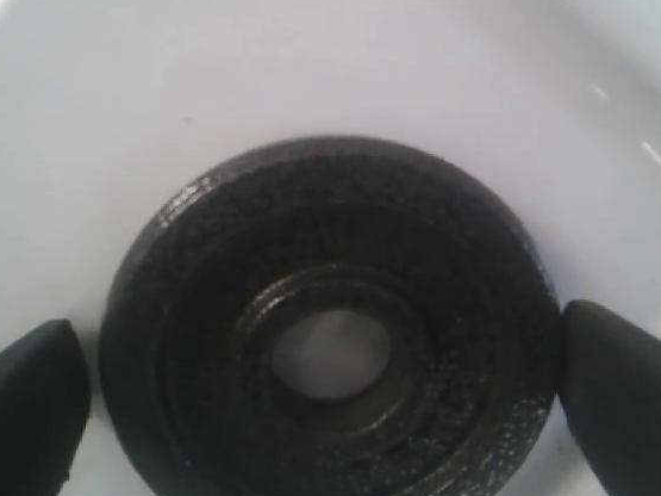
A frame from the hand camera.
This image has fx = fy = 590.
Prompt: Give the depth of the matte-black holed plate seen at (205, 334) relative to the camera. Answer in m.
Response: 0.102 m

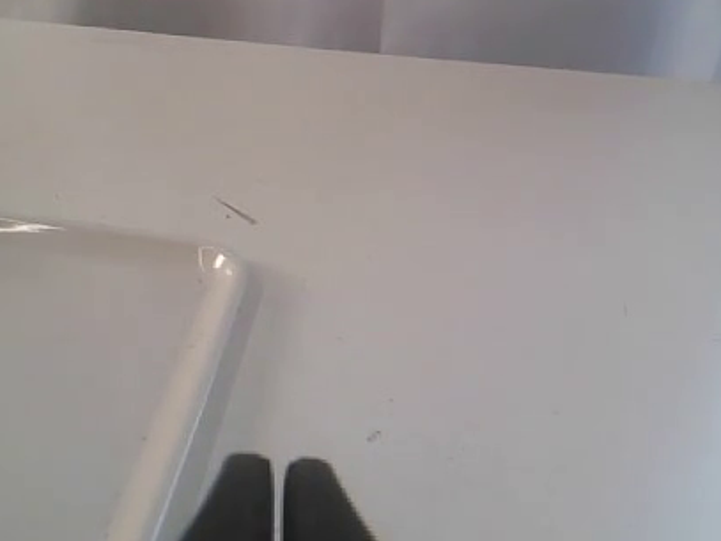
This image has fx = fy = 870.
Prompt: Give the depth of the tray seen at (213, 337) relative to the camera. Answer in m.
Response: 0.384 m

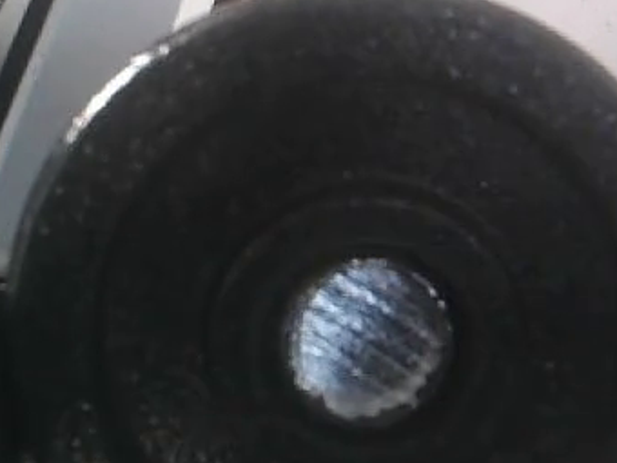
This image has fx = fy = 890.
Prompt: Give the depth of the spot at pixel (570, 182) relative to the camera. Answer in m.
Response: 0.098 m

